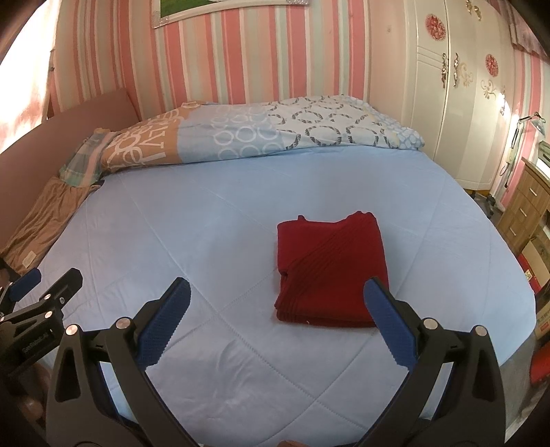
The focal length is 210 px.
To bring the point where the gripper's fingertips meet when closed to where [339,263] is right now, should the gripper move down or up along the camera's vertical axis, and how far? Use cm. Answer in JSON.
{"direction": "down", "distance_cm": 4.4}

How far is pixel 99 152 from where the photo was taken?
36.30 inches

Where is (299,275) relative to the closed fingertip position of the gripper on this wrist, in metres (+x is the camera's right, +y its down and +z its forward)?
(0.042, 0.061, 0.236)

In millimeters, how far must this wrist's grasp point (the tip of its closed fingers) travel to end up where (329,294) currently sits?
249

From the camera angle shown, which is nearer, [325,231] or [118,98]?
[325,231]

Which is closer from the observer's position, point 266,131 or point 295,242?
point 295,242

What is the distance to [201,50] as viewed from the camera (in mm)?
1278

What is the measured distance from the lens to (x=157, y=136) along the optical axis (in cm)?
90.3

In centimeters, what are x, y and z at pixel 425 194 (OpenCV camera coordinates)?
(55.7, -9.6, 64.3)

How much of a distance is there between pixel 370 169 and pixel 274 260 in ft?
1.902

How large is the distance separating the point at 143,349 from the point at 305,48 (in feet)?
6.403

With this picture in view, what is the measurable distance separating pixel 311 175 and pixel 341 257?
458 mm

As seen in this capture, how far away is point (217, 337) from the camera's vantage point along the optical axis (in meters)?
0.336

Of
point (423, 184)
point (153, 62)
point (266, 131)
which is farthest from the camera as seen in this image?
point (153, 62)

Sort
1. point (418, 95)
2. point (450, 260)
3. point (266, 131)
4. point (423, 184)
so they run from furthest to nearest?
point (418, 95) → point (266, 131) → point (423, 184) → point (450, 260)

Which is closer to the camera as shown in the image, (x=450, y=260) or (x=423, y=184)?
(x=450, y=260)

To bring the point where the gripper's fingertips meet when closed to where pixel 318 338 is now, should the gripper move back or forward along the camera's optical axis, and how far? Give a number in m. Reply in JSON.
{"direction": "forward", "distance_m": 0.201}

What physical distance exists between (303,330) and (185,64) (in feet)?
6.632

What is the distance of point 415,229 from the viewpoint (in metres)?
0.518

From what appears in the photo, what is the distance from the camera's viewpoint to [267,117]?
1.000 meters

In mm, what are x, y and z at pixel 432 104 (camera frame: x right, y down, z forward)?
(1120, -820, 1024)

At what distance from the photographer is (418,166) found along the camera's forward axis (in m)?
0.807

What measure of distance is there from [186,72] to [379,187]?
1.783 m

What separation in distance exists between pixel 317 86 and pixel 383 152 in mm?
1050

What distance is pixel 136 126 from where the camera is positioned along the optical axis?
4.349ft

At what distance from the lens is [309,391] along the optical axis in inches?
10.15

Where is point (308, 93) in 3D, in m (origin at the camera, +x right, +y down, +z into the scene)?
(0.290, -1.097, 1.583)
